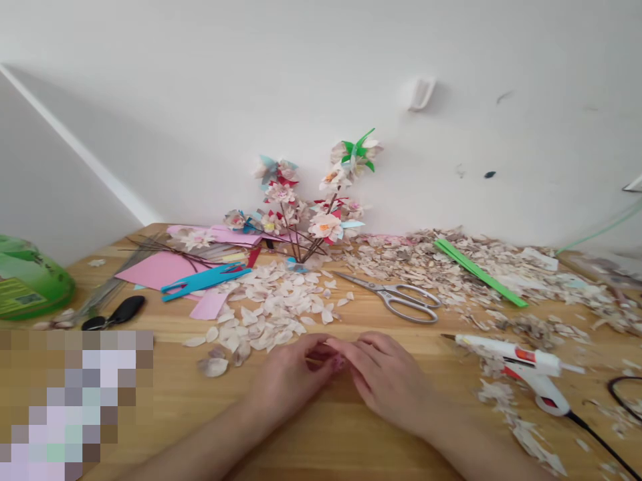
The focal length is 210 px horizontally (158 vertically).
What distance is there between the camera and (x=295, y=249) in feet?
1.537

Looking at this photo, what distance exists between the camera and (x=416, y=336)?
34.4 centimetres

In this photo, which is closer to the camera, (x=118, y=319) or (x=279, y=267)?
(x=118, y=319)

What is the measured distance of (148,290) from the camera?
1.276 feet

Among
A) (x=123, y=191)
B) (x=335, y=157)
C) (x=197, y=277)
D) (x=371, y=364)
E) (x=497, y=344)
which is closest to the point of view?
(x=371, y=364)

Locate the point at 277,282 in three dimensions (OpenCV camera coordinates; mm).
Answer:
(-88, 113, 430)

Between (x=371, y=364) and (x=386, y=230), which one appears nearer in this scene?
(x=371, y=364)

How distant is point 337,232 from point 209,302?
0.281 m

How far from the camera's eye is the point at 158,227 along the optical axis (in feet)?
1.944

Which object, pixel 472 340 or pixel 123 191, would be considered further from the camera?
pixel 123 191

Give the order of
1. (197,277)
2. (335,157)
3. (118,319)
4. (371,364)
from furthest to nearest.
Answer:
(335,157) > (197,277) > (118,319) > (371,364)

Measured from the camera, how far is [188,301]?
0.369m

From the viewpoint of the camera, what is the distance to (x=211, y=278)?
40.6cm

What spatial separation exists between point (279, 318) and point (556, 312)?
536mm

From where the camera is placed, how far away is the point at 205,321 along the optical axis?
0.336 m

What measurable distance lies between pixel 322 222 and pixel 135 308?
14.53 inches

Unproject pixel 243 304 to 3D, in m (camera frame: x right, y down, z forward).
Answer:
(-0.136, 0.150, 0.373)

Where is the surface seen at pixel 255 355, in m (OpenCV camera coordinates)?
(-0.092, 0.213, 0.297)

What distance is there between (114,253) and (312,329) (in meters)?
0.491

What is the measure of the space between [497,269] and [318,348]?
1.661ft

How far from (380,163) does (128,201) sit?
2.194ft

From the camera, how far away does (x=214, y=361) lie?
28.2cm

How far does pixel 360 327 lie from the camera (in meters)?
0.345
